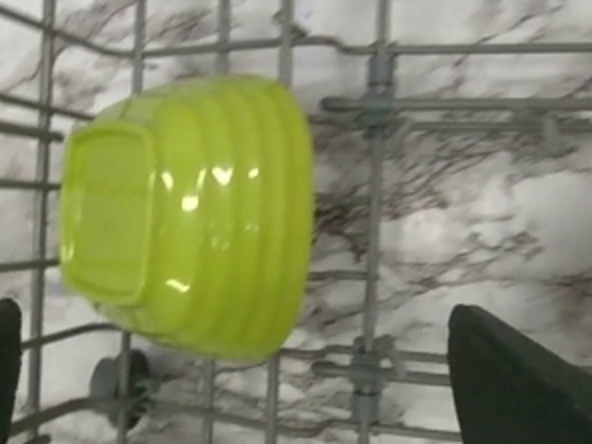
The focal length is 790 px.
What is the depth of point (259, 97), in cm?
25.4
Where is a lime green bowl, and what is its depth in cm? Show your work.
Position in the image: (187, 237)
Opposite edges: (185, 80), (185, 350)
Span in pixels = 350 - 80 = 270 px
True span: about 8.8 cm
Distance = focal length * true span / span in pixels = 790 * 8.8 / 270 = 25.7 cm
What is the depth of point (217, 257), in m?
0.239
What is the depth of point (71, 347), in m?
0.378
